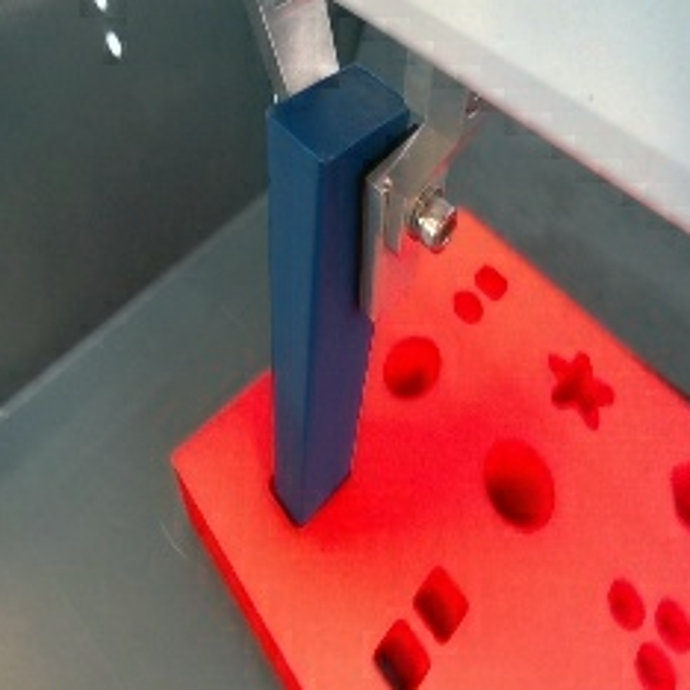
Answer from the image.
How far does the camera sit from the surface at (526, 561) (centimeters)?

20.6

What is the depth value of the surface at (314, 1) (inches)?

4.6

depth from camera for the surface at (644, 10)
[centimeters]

6.2

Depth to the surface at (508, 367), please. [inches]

10.2

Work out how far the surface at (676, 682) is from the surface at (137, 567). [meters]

0.246

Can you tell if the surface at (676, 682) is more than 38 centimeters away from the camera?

no

